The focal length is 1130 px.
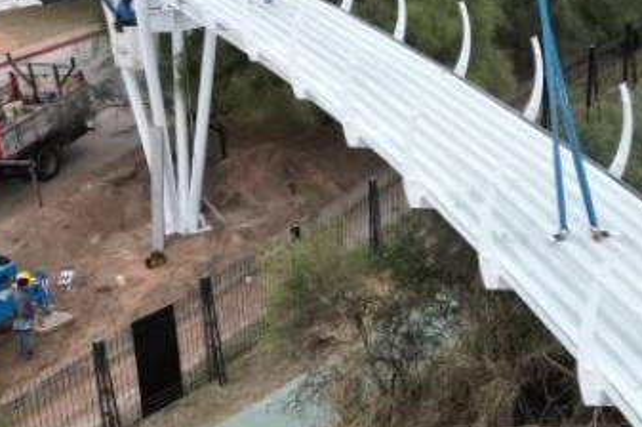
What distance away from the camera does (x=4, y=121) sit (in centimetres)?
2384

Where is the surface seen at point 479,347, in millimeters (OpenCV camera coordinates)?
(1592, 1355, 11301)

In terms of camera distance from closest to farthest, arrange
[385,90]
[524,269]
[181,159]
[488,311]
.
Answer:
1. [524,269]
2. [488,311]
3. [385,90]
4. [181,159]

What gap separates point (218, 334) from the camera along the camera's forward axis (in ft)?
51.3

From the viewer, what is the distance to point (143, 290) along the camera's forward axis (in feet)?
63.5

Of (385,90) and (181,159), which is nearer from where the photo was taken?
(385,90)

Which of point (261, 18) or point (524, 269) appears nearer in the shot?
point (524, 269)

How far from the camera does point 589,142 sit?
14.1m

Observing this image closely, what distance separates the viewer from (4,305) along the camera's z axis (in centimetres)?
1743

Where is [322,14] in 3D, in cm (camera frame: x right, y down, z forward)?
(4, -312, 1780)

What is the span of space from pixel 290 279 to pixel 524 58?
19.0 metres

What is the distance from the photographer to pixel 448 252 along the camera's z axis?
11.9m

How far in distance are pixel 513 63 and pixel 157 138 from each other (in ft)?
39.4

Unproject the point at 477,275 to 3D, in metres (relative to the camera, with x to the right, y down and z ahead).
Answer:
(1.65, 0.65, 11.85)

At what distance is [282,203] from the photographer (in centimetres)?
2247

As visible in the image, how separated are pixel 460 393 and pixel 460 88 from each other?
13.4 ft

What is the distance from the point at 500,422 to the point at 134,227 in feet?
42.0

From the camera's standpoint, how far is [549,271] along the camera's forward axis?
895cm

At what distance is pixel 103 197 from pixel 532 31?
12529mm

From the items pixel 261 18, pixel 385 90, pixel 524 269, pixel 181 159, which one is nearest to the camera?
pixel 524 269

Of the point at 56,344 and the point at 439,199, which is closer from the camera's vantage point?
the point at 439,199

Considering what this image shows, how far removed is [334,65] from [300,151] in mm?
9445

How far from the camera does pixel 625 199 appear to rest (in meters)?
10.3
